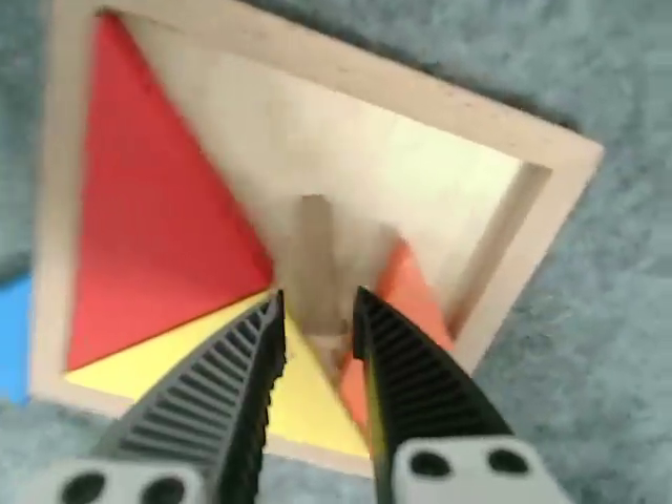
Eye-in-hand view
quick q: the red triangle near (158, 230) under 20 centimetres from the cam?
yep

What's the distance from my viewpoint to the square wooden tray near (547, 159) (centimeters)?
The square wooden tray near (547, 159) sits about 10.8 centimetres away.

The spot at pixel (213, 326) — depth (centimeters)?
Estimated at 12.9 centimetres.

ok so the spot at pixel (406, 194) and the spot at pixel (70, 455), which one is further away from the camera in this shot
The more distant is the spot at pixel (70, 455).

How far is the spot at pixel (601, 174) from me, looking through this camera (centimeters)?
Maybe 11.7 centimetres.

